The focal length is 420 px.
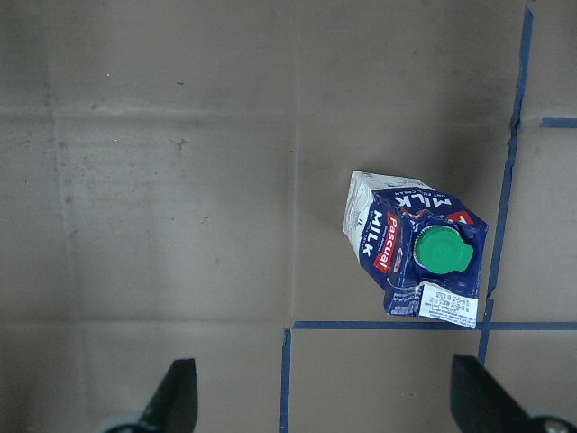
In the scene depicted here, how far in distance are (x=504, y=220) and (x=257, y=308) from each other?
0.961ft

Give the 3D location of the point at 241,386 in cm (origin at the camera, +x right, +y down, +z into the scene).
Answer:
(-5.9, 20.3, 50.5)

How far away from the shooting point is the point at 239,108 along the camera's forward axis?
0.427 m

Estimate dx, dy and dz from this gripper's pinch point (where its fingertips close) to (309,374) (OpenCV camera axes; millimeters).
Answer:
(12, 131, 343)

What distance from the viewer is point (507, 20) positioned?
0.412 metres

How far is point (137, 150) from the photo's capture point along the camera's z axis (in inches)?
17.12

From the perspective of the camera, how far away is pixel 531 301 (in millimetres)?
485

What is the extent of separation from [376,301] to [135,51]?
0.369 meters

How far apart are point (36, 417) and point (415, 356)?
46.6cm

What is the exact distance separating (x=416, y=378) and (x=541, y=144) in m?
0.302

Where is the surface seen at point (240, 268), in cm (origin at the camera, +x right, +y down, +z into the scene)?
(-5.5, 5.6, 46.8)

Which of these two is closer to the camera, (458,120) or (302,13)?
(302,13)

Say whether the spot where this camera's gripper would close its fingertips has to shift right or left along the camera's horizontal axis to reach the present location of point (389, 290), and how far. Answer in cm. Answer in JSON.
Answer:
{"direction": "right", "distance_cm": 5.6}

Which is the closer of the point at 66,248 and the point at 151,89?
the point at 151,89

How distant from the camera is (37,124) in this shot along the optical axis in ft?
1.398

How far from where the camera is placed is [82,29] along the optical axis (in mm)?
405

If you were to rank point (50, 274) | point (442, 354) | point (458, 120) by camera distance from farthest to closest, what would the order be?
point (442, 354), point (50, 274), point (458, 120)

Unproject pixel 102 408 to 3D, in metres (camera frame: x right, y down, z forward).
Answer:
(-0.228, 0.231, 0.507)

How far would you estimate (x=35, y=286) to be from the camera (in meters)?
0.467

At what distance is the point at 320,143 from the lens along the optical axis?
0.438m

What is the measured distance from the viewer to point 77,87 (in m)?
0.418

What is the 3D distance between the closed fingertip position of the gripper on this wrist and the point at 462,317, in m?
0.157

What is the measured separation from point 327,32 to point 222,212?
0.695 feet

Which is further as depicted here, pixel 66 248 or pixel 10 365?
pixel 10 365

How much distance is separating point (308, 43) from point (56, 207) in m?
0.314

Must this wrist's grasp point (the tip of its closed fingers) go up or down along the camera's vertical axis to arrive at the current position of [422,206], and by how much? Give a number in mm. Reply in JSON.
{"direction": "up", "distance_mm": 67}

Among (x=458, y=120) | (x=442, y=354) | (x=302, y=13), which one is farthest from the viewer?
(x=442, y=354)
